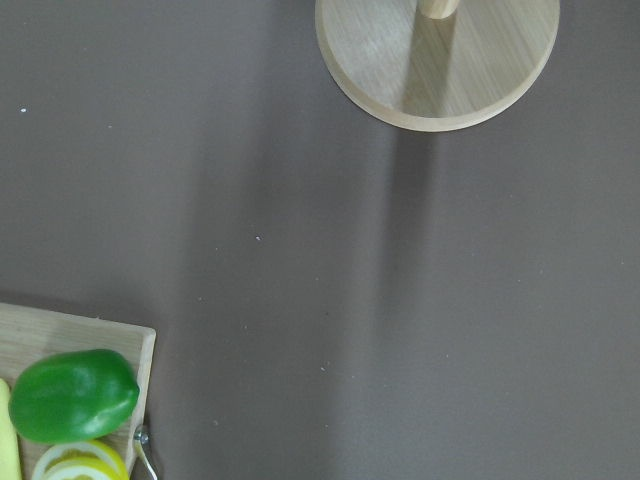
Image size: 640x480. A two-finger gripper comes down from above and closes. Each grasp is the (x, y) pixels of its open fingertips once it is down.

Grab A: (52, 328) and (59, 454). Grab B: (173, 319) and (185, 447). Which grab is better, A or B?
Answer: A

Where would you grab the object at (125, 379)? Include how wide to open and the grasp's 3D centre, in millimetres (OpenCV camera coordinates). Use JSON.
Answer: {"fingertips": [[79, 328], [100, 447]], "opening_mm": 70, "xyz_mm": [-136, 88, 272]}

